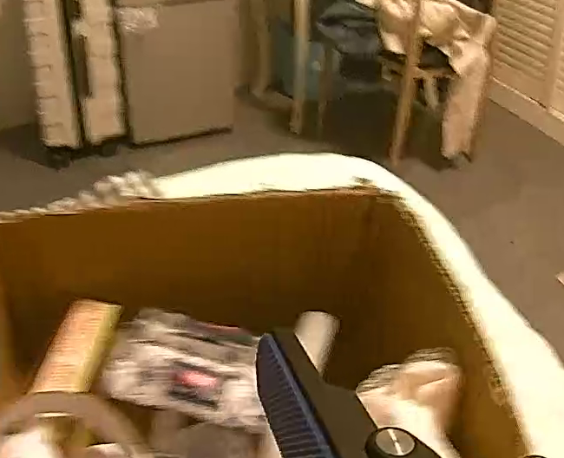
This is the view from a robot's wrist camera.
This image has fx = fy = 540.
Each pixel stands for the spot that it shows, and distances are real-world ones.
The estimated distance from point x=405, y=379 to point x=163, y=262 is 16.8 cm.
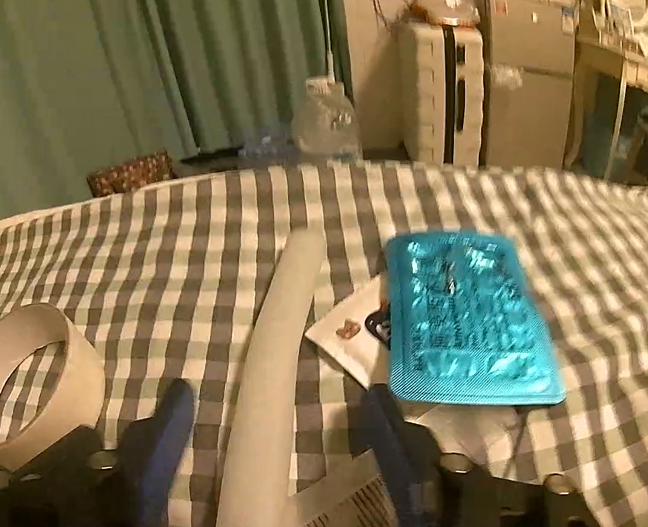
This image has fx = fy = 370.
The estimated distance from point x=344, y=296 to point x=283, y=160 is 123.5 cm.
